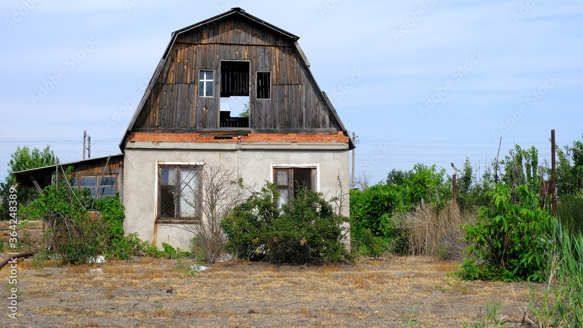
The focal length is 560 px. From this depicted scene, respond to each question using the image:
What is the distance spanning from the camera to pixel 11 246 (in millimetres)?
14055

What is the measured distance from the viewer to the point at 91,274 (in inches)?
457

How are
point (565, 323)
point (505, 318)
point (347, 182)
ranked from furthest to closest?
point (347, 182) > point (505, 318) > point (565, 323)

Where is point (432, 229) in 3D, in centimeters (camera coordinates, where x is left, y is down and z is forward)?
(-389, 181, 1548)

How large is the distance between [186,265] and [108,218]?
3088 millimetres

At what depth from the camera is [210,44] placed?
51.7 feet

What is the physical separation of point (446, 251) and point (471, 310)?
6.80m

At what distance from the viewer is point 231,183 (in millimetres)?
14922

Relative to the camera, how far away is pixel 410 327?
6770mm

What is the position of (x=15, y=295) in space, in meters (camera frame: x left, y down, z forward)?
(4.34, 2.07, 8.81)

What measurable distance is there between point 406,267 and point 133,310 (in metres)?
7.51

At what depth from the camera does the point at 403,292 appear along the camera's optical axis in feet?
31.5

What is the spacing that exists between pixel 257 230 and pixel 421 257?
5.03m

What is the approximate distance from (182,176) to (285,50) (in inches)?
181

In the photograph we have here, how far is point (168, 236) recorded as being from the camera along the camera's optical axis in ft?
49.5

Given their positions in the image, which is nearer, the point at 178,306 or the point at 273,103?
the point at 178,306

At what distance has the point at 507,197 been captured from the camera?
405 inches

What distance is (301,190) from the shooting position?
14609 mm

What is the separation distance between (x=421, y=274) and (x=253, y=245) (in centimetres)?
407

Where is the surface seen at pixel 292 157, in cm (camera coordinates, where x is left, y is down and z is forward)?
(-4, -19, 1553)

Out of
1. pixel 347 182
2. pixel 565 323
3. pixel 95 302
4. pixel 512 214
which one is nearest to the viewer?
pixel 565 323

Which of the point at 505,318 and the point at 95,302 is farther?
the point at 95,302

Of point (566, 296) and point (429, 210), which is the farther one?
point (429, 210)
